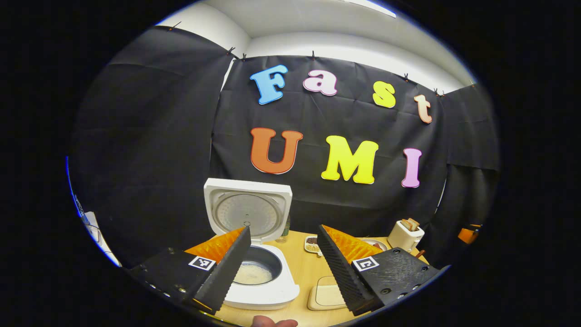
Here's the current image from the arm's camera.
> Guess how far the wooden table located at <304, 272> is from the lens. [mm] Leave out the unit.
405
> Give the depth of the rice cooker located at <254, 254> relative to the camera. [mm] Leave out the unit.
390
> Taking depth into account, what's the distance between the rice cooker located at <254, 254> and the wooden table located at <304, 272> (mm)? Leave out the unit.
214
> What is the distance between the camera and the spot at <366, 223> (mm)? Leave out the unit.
777
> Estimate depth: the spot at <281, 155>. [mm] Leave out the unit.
842
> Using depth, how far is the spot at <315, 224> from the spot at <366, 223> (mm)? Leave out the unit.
344
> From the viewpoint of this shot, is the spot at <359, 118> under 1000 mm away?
Yes
